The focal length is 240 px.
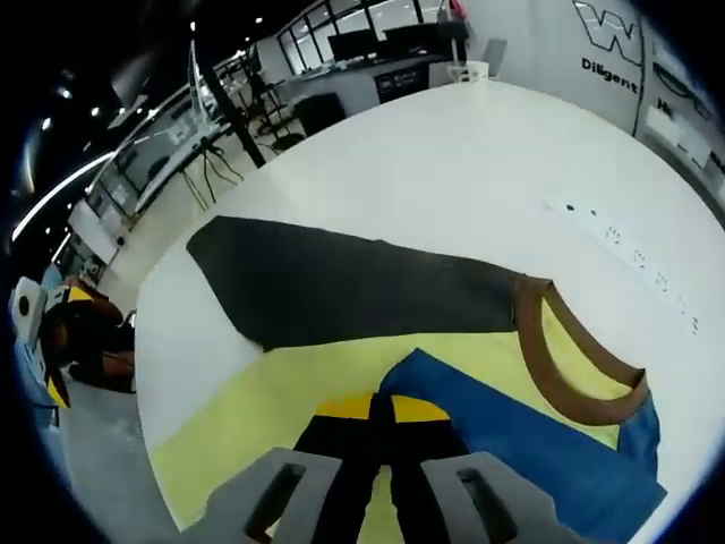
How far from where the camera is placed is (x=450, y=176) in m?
0.24

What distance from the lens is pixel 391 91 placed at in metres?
1.48

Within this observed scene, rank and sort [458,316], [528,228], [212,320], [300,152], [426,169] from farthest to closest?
1. [300,152]
2. [426,169]
3. [212,320]
4. [528,228]
5. [458,316]

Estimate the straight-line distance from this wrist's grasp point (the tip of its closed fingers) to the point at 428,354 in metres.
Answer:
0.03

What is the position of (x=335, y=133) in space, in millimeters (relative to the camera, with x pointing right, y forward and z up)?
(-82, 400, 300)

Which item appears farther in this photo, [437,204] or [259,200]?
[259,200]

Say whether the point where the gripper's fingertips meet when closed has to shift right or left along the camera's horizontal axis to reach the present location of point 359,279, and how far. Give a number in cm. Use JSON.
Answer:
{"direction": "left", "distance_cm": 2.5}

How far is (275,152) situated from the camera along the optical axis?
2490 millimetres

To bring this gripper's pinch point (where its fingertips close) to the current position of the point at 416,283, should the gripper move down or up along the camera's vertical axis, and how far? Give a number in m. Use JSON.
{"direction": "up", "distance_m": 0.056}

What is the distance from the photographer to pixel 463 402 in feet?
0.41

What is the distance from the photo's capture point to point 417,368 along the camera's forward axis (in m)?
0.14

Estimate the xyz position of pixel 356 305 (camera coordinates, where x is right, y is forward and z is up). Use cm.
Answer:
(-1.6, 17.7, -1.5)

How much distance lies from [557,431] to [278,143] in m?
3.47

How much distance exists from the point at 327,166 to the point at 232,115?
432 mm

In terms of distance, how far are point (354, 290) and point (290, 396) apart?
0.09 metres

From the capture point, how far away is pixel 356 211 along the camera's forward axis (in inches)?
9.56

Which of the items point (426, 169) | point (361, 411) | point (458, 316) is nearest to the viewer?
point (361, 411)

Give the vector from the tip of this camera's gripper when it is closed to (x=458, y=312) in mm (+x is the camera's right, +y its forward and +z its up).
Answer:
(44, 28, 37)

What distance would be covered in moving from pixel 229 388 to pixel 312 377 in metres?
0.09

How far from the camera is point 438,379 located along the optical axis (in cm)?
13.5

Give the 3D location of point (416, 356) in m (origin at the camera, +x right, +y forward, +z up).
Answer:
(0.025, 0.146, -0.046)

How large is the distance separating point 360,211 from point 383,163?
3.84 inches

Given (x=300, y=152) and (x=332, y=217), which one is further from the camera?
(x=300, y=152)

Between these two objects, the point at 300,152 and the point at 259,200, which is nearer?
the point at 259,200

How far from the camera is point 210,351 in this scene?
0.19 metres

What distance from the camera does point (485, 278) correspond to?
16.3cm

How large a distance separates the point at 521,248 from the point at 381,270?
121 millimetres
